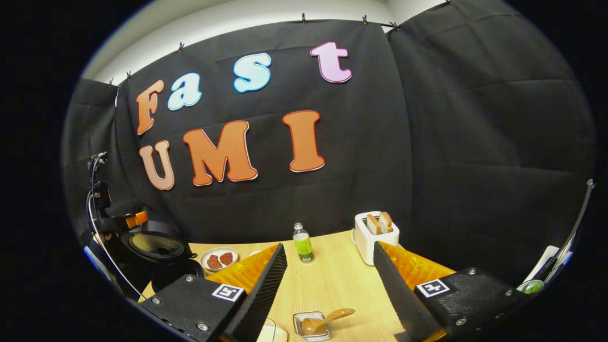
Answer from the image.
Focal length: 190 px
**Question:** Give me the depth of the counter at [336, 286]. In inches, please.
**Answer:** 19.1 in

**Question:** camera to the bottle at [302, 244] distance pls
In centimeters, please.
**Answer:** 63.5 cm

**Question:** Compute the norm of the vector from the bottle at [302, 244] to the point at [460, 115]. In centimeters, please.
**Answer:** 88.5 cm

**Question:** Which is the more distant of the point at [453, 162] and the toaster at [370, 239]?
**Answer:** The point at [453, 162]

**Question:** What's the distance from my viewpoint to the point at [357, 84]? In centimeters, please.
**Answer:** 79.2 cm

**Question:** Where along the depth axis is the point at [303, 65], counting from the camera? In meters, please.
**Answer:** 0.759 m

